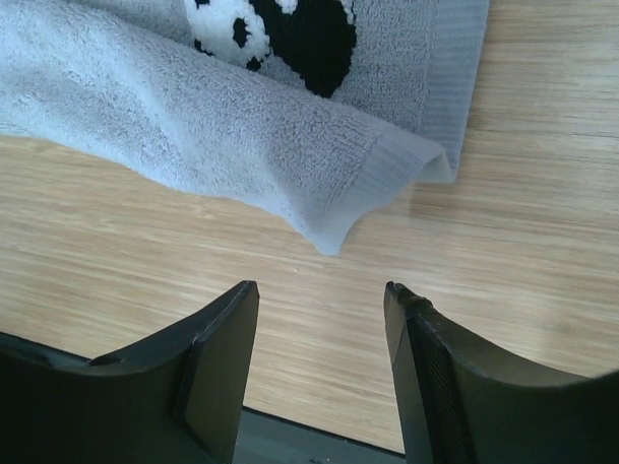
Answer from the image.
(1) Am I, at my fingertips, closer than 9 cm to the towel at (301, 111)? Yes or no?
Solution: Yes
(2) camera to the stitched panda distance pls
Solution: Approx. 13.5 cm
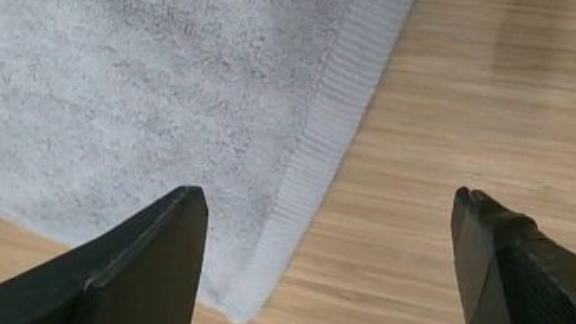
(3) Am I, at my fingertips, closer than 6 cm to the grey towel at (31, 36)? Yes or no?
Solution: No
